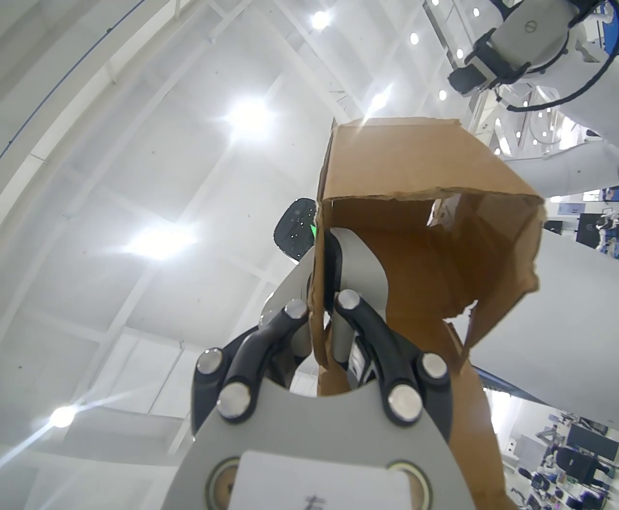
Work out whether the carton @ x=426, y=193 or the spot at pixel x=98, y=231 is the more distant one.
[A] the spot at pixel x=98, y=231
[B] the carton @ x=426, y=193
A
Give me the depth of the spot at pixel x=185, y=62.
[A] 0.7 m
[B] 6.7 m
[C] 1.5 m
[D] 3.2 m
D
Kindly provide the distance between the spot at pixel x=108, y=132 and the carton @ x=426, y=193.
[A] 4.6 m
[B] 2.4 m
A
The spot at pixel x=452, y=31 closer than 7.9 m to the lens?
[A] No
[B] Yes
B
